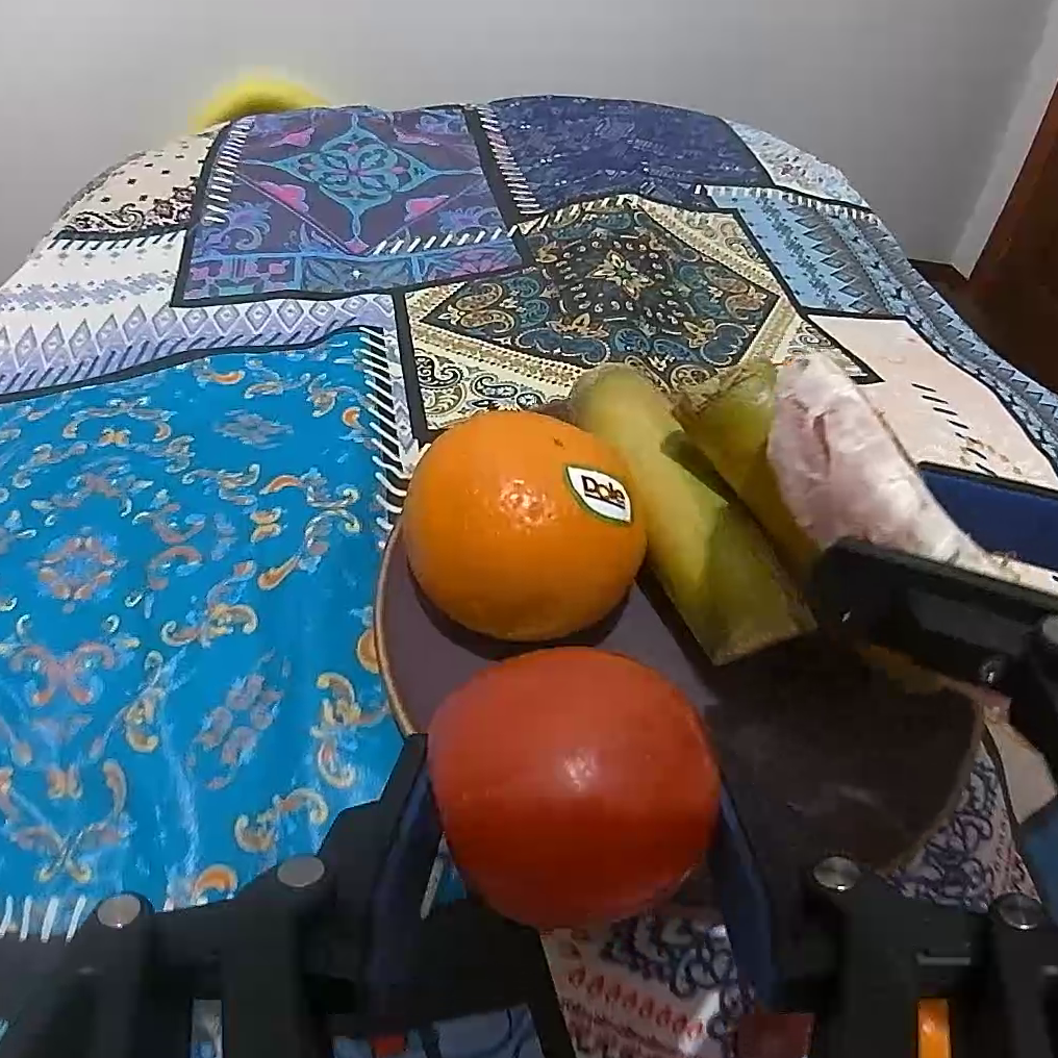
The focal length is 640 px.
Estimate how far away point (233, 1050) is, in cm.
4.4
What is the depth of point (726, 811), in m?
0.09
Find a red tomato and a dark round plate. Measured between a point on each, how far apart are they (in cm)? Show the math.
Red tomato: pixel (573, 769), depth: about 8.8 cm
Dark round plate: pixel (845, 763), depth: about 17.3 cm
Offset in the image plane: about 8.5 cm
Depth offset = 17.3 - 8.8 = 8.5 cm
Straight-line distance = sqrt(offset in the image plane^2 + depth offset^2) = sqrt(8.5^2 + 8.5^2) = 12.0 cm
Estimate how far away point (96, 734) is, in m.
0.15
